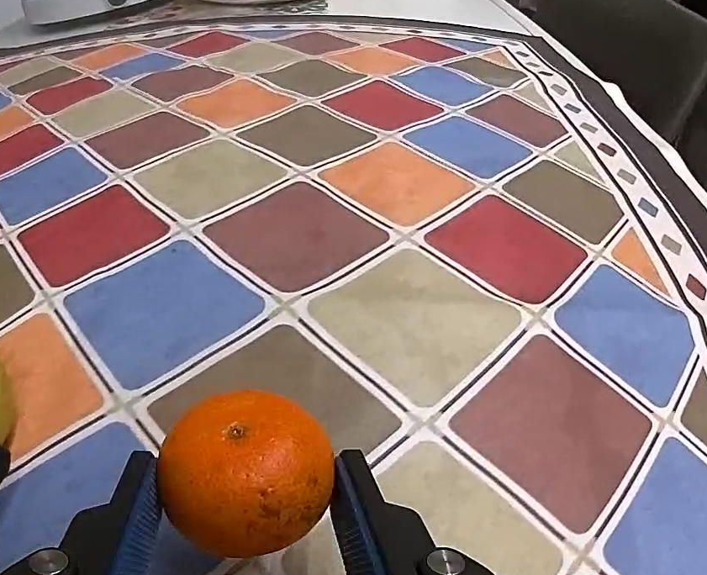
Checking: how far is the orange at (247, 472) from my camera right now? 96 millimeters.
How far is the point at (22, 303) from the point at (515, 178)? 281 millimeters.
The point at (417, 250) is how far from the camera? 246 millimeters.
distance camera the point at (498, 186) 296 millimeters.
